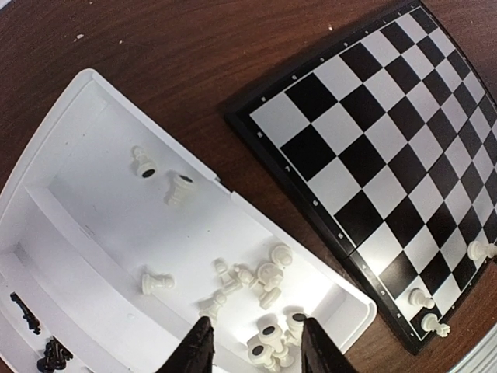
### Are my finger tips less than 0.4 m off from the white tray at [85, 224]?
Yes

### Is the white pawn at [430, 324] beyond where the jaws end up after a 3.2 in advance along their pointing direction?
No

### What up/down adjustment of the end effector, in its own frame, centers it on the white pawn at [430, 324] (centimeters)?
Down by 9.5 cm

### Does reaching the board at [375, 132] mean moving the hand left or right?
Right

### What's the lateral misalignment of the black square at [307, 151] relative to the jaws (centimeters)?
Right by 3.6 cm

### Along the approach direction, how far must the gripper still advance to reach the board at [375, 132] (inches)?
About 5.3 in

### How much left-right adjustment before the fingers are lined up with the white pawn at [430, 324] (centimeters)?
Right by 15.7 cm

